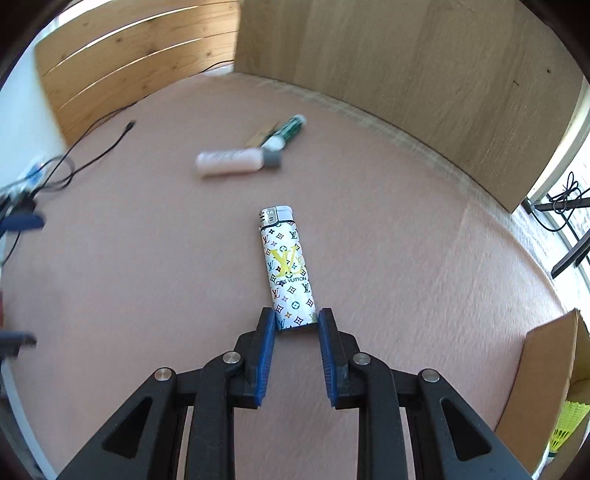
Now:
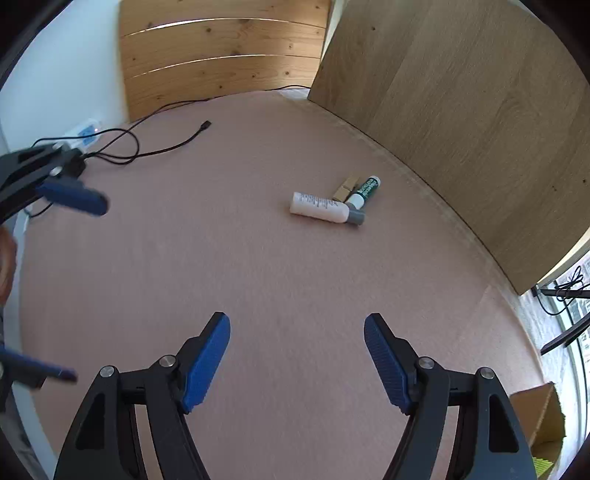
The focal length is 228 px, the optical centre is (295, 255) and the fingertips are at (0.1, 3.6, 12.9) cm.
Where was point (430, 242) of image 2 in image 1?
[377, 167]
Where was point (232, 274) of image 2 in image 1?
[144, 255]
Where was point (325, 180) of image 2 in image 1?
[241, 134]
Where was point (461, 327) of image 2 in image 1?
[440, 258]
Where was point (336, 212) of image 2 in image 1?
[245, 159]
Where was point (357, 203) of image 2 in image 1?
[275, 144]
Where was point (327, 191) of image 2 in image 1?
[240, 142]
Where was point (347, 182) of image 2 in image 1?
[263, 128]
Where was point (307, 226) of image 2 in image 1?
[220, 184]
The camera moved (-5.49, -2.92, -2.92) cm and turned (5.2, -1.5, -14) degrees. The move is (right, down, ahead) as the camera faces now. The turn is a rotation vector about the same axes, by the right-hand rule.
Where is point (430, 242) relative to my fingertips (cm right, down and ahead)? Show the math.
Match in image 1: (377, 167)
Lens distortion: too large to triangulate
Depth by eye ≈ 23.0 cm
Right of the camera ≈ 15.5 cm
Down from the camera ≈ -1.5 cm
From the fingertips = (right, down, depth) - fingertips = (15.5, -1.5, 23.0) - (0.1, 3.6, 12.9) = (15.4, -5.1, 10.1) cm
Between the fingers? no
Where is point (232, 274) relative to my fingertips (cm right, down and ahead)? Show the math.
Match in image 1: (144, 255)
Lens distortion: too large to triangulate
Depth by eye ≈ 17.4 cm
Right of the camera ≈ -5.0 cm
Down from the camera ≈ 1.5 cm
From the fingertips = (right, down, depth) - fingertips = (-5.0, 1.5, 17.4) - (0.1, 3.6, 12.9) = (-5.1, -2.1, 4.5) cm
Between the fingers? no
